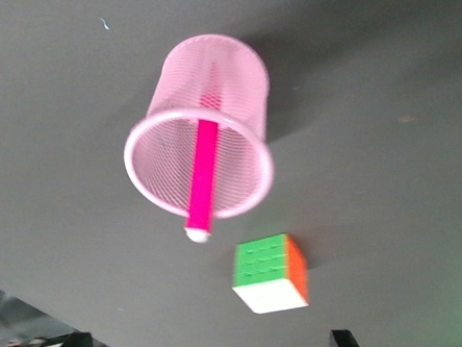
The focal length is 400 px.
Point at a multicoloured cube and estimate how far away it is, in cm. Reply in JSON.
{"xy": [268, 274], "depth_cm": 41.6}
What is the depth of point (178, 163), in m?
0.298
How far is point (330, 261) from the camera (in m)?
0.472
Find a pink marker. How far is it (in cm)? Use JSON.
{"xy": [205, 173], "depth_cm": 25.9}
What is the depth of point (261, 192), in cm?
25.3
